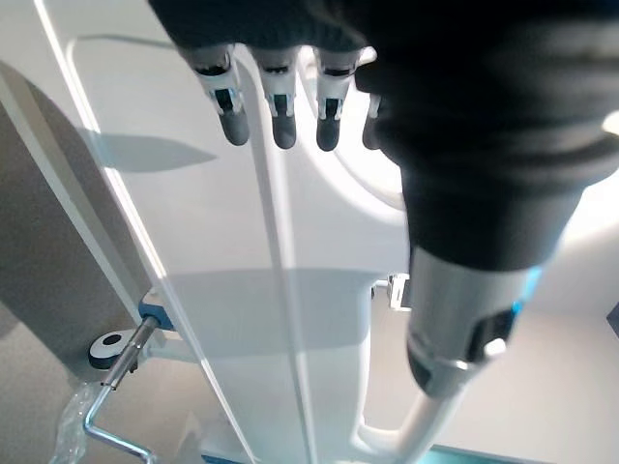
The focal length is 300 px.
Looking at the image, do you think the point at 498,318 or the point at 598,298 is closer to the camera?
the point at 498,318

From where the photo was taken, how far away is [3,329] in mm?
560

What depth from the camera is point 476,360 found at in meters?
0.08

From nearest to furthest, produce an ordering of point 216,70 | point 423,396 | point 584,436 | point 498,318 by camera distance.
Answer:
point 498,318 → point 216,70 → point 423,396 → point 584,436

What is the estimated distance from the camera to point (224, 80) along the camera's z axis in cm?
11.7

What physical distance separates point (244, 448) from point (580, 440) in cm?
169.8

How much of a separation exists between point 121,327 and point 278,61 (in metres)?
0.88

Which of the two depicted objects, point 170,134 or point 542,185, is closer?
point 542,185

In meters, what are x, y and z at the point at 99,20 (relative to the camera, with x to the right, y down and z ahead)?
(-0.125, -0.131, 0.173)

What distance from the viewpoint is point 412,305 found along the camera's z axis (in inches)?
3.43

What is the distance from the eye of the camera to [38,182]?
59.0 centimetres

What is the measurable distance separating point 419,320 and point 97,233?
2.232 feet

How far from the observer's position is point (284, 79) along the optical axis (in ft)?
0.42

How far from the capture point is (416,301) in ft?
0.28

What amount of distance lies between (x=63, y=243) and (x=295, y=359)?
619 millimetres

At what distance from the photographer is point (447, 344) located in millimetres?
83

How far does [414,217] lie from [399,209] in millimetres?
140

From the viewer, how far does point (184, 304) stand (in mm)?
312

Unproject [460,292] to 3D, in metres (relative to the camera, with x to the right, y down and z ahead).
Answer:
(0.033, 0.010, 0.071)

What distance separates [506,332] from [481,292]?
18mm

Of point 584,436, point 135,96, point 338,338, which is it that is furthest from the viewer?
point 584,436

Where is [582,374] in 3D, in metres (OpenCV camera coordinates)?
(1.359, 0.643, 1.559)

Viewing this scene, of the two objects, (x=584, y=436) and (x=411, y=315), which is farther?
(x=584, y=436)
